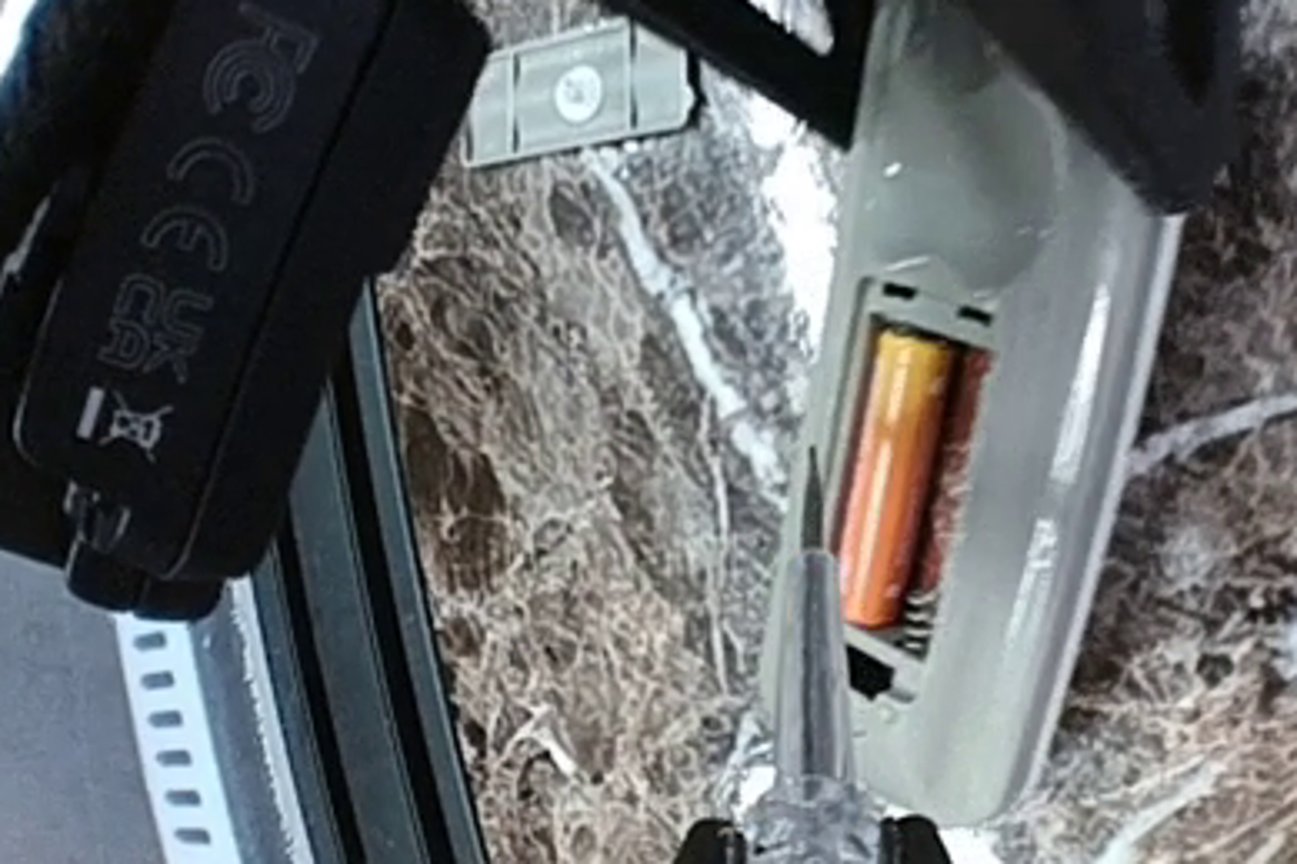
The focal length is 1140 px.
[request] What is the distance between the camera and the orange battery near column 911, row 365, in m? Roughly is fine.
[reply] about 0.15 m
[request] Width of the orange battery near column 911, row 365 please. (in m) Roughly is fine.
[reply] about 0.01 m
